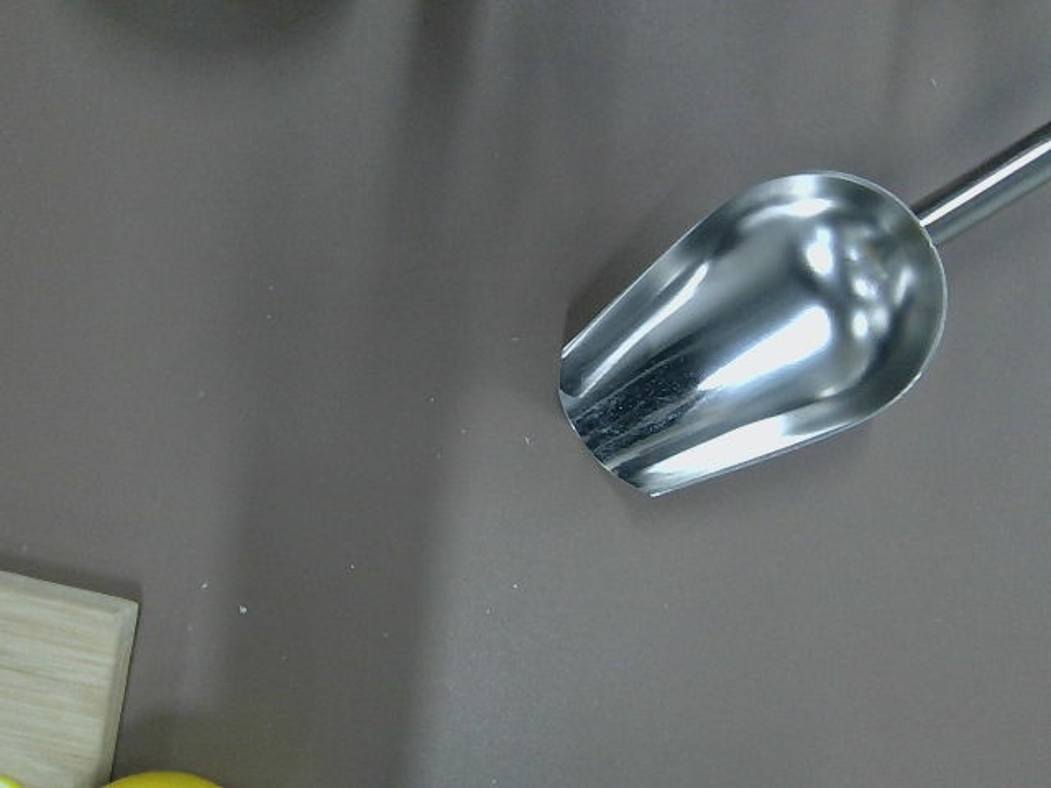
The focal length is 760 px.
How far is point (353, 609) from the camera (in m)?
0.326
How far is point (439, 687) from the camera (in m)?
0.326
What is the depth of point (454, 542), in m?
0.323
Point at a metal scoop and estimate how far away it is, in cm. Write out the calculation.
Location: (790, 319)
Edge pixels: (776, 180), (861, 421)
Span in the image = sqrt((861 - 776)**2 + (421 - 180)**2) = 256 px
Physical span ~ 9.6 cm
Distance = focal length * physical span / span in the image = 760 * 9.6 / 256 = 28.5 cm
